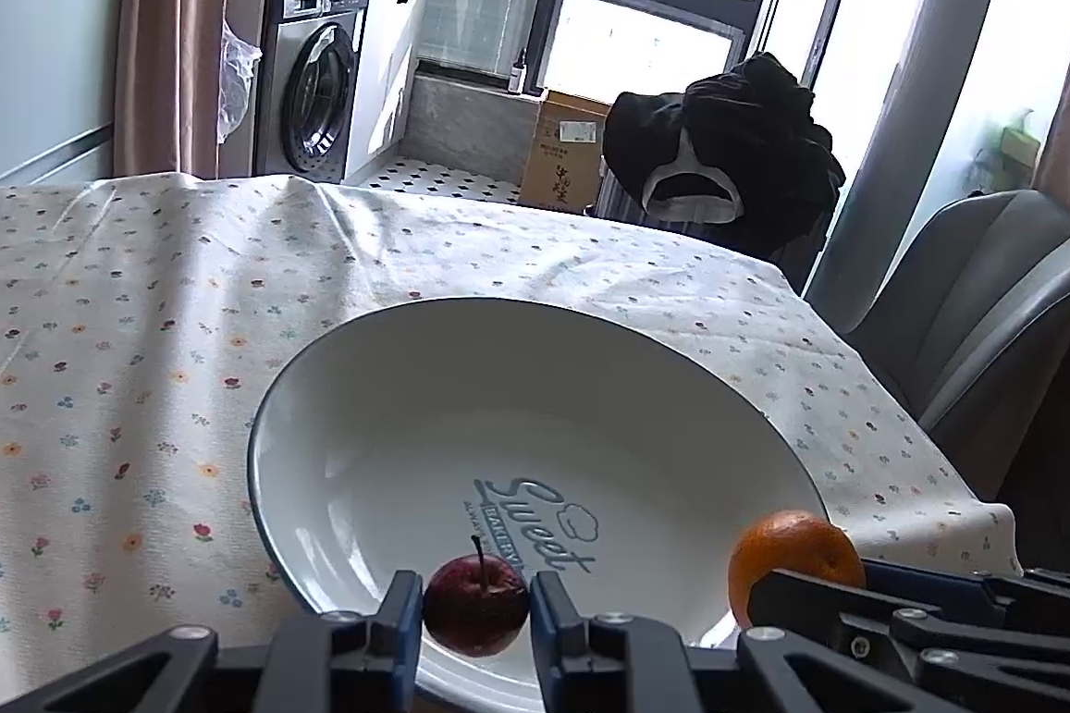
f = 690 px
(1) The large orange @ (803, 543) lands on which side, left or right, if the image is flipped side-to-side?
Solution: left
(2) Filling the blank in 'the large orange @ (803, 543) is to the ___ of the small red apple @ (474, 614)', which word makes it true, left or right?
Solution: right
